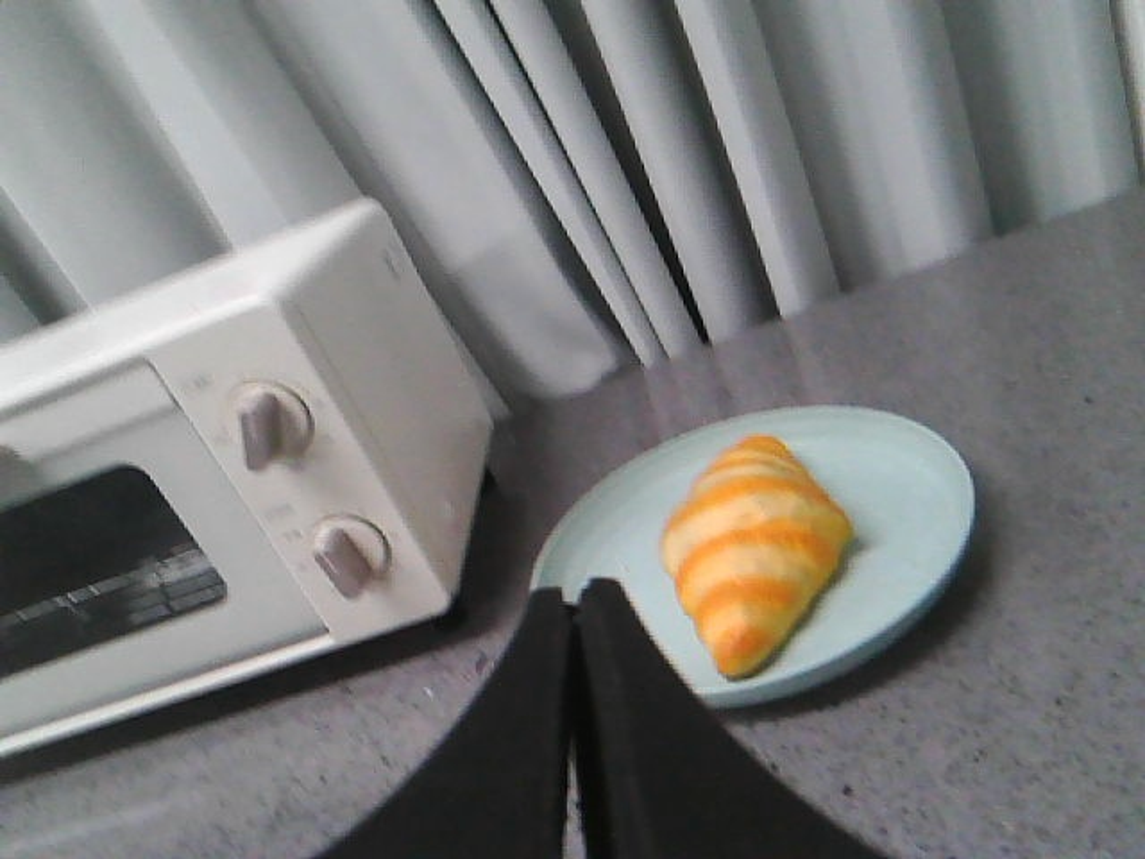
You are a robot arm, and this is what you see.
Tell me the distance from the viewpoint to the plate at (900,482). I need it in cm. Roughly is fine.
41 cm
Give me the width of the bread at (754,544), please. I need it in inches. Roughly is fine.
3 in
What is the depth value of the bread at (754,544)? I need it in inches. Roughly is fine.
14 in
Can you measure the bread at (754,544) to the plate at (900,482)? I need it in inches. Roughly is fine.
4 in
